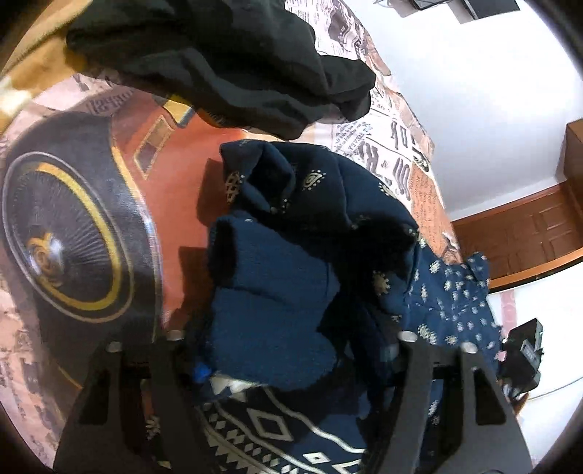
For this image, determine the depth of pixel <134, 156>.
I'd say 9.6 cm.
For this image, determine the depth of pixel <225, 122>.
I'd say 15.1 cm.
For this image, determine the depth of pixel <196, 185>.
I'd say 12.3 cm.
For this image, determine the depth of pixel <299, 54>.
I'd say 12.0 cm.
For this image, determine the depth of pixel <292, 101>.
I'd say 15.1 cm.
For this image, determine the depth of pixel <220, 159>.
I'd say 14.1 cm.
